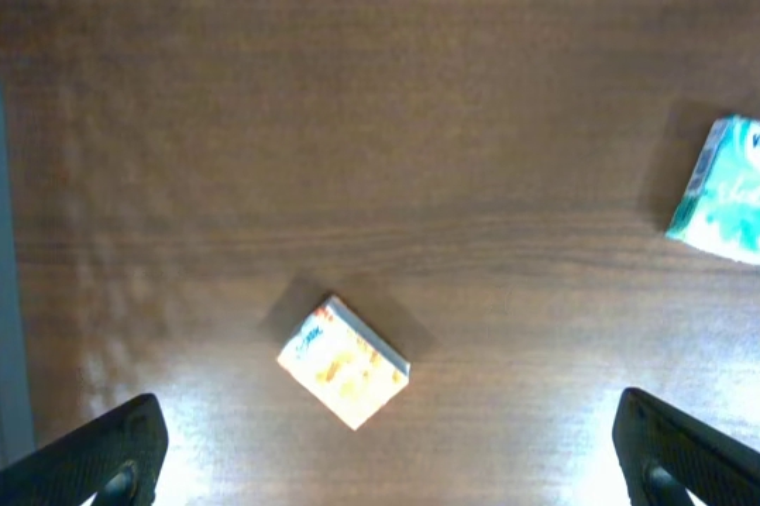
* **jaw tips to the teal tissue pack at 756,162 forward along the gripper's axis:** 18.4cm
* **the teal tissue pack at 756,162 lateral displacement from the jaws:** right by 20.7cm
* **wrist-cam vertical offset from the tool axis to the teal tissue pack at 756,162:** up by 0.6cm
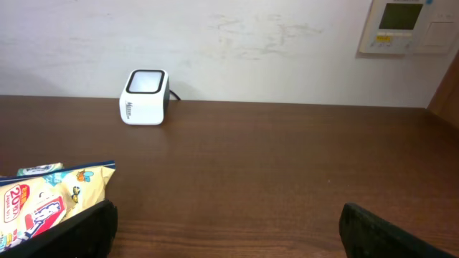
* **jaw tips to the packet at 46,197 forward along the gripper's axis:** 12.2cm
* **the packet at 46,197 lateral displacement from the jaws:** left by 19.5cm
